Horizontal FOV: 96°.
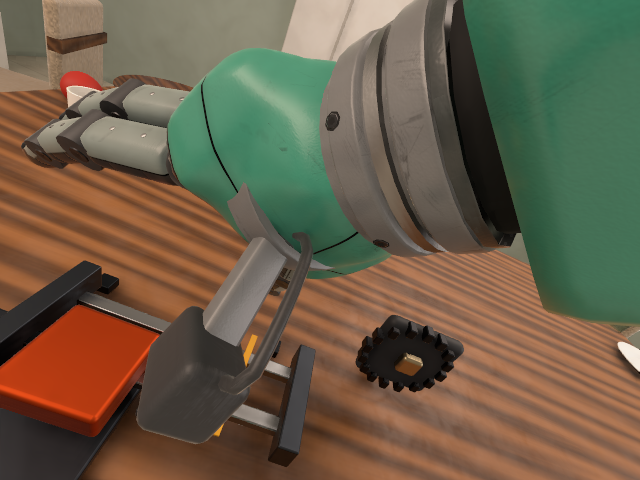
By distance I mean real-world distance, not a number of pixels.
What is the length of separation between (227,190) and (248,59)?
0.114 ft

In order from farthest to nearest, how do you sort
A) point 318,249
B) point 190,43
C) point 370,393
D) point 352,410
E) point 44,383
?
point 190,43
point 370,393
point 352,410
point 44,383
point 318,249

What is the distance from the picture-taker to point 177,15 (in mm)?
2725

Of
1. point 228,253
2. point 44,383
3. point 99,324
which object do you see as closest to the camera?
point 44,383

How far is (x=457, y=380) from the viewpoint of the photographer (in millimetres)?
515

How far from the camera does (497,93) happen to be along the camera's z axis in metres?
0.035

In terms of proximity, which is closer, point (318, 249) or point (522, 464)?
point (318, 249)

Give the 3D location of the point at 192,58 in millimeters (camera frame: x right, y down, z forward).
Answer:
(-1287, -1832, 2892)

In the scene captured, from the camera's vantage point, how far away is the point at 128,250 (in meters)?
0.454

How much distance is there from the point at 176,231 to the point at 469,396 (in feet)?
1.967

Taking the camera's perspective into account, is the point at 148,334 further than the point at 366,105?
Yes

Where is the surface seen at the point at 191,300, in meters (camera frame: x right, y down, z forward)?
(-0.192, 0.090, 0.427)

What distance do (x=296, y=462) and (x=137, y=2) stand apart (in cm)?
385.4

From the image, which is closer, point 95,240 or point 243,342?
point 243,342

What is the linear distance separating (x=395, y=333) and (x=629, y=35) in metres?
0.337

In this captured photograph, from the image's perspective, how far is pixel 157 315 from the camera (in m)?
0.387

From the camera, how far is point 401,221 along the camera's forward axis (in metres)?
0.061

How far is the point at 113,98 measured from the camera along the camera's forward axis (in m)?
0.118

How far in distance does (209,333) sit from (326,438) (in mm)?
356

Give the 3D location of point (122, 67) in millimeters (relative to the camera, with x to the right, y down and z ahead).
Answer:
(-2078, -1815, 3014)

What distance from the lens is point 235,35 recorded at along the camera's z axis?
2748 mm

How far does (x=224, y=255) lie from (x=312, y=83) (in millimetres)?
497

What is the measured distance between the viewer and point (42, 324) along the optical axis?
11.30 inches
